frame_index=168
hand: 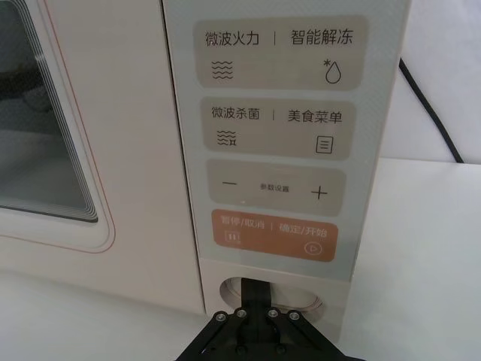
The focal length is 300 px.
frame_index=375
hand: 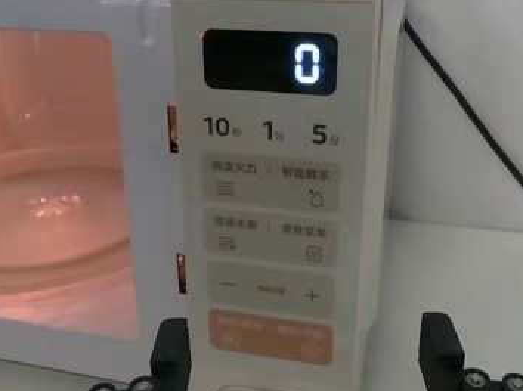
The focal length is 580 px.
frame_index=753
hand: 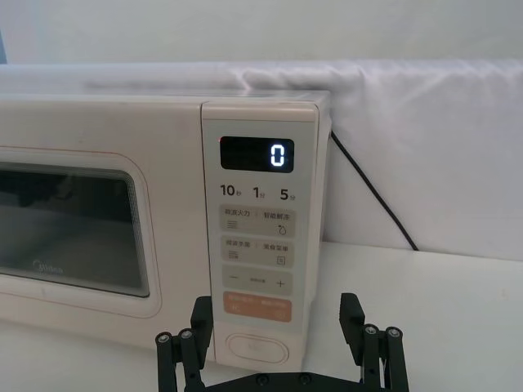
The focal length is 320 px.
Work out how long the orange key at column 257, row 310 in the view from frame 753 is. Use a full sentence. At its longest, the orange key at column 257, row 310 in the view from frame 753 measures roughly 2.3 inches.
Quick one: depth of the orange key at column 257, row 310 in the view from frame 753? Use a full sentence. The orange key at column 257, row 310 in the view from frame 753 lies at roughly 10.6 inches from the camera.
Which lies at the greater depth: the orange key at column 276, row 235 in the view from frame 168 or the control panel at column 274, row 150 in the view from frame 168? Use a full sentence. For the orange key at column 276, row 235 in the view from frame 168 versus the control panel at column 274, row 150 in the view from frame 168, the deeper object is the orange key.
